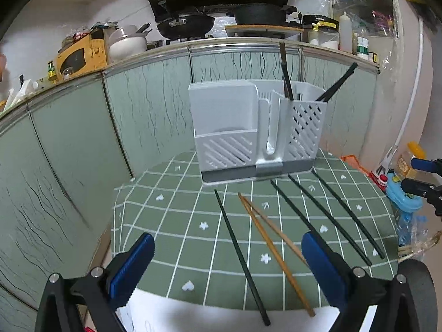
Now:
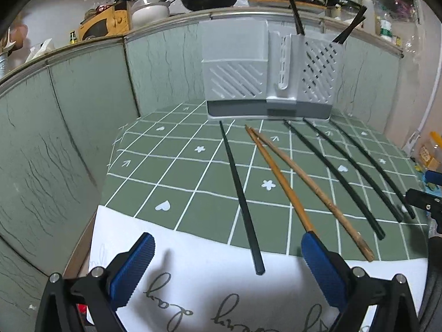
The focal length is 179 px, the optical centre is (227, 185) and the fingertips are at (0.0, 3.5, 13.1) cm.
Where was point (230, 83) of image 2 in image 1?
[222, 154]
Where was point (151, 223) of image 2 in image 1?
[182, 302]
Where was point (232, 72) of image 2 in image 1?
[224, 145]
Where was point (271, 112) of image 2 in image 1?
[260, 174]
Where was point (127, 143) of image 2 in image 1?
[132, 217]
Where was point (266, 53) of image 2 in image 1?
[256, 122]
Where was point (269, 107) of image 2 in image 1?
[258, 171]
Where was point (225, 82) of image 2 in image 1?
[218, 154]
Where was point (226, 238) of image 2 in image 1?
[242, 306]
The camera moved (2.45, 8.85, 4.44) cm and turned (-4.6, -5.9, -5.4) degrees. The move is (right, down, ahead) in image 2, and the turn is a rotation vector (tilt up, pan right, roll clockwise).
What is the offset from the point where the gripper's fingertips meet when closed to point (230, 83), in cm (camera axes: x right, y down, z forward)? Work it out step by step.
Match in image 1: (222, 154)
Lens distortion: too large to triangulate
Depth by eye ≈ 25.5 cm
Right of the camera ≈ 0.5 cm
Down from the camera ≈ -16.6 cm
From the fingertips = (right, down, depth) - fingertips = (0.5, -16.6, 25.5) - (0.0, 3.5, 13.1) = (0.5, -20.1, 12.4) cm
Between the fingers? no
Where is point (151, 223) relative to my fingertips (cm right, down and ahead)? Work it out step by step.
Match in image 1: (182, 302)
Lens distortion: too large to triangulate
Depth by eye ≈ 15.6 cm
Right of the camera ≈ -7.2 cm
Down from the camera ≈ 3.6 cm
From the fingertips = (right, down, depth) - fingertips = (-7.2, 3.6, 15.6) - (0.0, 3.5, 13.1) = (-7.2, 0.1, 2.5) cm
Between the fingers? no
